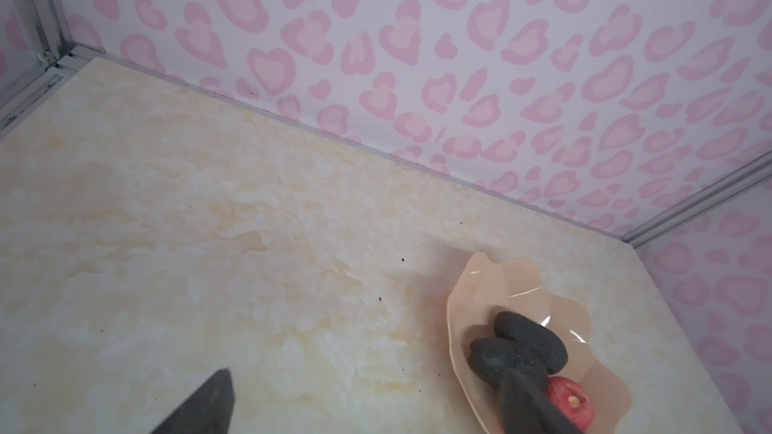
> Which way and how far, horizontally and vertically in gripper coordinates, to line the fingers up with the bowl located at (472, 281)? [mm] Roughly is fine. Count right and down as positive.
143, 168
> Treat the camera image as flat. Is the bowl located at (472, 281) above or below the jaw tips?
above
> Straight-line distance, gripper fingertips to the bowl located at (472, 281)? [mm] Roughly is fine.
339
